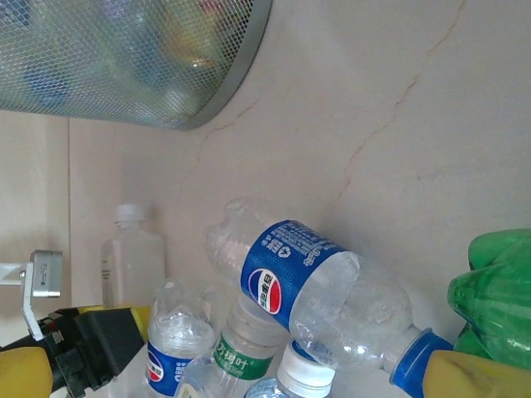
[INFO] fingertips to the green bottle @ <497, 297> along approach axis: 3.8 centimetres
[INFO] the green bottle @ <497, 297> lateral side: Right
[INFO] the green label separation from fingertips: 16.4 centimetres
